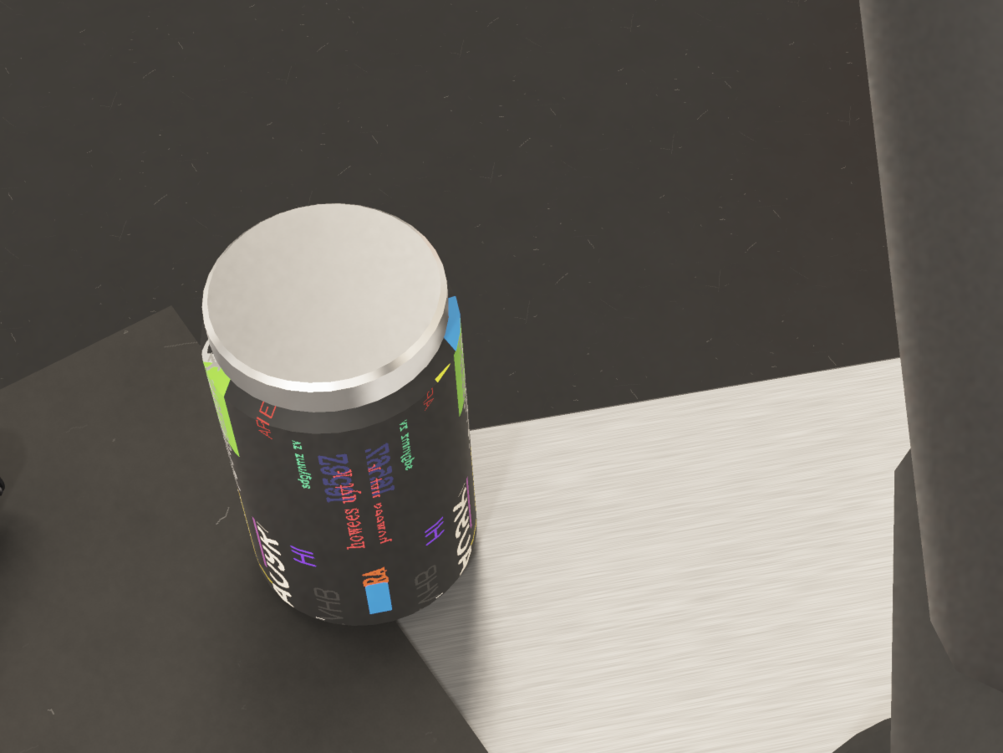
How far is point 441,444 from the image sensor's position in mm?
623

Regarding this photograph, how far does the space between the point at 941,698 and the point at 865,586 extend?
0.27 m

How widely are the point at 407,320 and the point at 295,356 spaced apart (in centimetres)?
3.8

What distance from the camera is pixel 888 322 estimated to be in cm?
196.9

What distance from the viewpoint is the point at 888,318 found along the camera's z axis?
1.97 metres

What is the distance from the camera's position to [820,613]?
0.69 meters

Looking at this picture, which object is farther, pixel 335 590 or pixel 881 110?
pixel 335 590

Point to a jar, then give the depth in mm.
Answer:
(343, 410), 585 mm

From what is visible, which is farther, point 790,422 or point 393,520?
point 790,422

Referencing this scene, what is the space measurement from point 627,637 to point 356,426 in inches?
6.38

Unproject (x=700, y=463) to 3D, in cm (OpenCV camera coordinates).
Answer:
(8.1, 3.5, 73.5)

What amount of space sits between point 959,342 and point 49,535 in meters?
0.48

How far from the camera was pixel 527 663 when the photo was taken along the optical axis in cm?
68.2

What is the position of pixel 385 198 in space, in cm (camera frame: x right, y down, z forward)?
(-13.6, -20.8, 210.7)

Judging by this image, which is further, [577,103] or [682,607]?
[577,103]

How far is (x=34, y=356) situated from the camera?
198.2cm

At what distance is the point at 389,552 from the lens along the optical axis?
2.128ft

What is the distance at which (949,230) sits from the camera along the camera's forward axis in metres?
0.31
